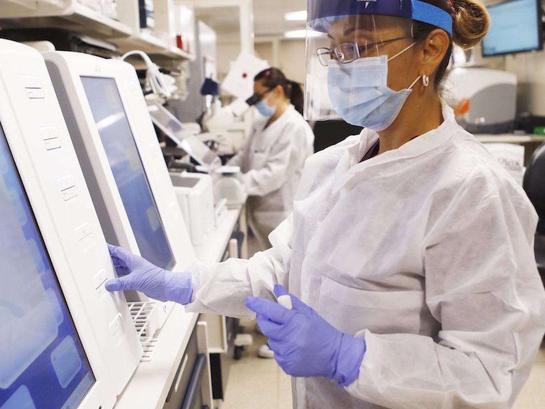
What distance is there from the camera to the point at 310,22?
1.16 meters

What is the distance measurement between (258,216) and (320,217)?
244 cm

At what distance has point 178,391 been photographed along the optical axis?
132 cm

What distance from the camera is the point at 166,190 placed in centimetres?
160

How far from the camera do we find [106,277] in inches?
41.8

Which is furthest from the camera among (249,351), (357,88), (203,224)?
(249,351)

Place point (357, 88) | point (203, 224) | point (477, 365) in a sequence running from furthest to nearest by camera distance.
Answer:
1. point (203, 224)
2. point (357, 88)
3. point (477, 365)

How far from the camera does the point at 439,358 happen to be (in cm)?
90

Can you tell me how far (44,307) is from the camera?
0.85 metres

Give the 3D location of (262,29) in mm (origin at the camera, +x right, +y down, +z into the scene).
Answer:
(-168, -3068, 10053)

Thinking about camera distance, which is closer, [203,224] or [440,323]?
[440,323]

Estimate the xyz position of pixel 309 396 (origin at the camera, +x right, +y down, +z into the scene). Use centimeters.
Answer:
(7, 39, 114)

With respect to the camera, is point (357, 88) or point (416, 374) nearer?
point (416, 374)

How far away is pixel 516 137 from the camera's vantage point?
5.87 m

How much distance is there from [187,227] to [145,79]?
2.59 ft

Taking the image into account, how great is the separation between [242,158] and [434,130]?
2796mm

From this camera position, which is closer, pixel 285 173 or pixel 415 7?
pixel 415 7

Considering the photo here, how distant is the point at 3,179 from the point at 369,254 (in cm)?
61

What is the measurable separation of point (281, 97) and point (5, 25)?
1910mm

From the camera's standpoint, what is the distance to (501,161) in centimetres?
391

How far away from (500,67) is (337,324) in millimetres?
6987

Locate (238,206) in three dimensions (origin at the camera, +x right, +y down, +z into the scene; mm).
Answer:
(-175, 12, 2970)

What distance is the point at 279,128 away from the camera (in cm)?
345
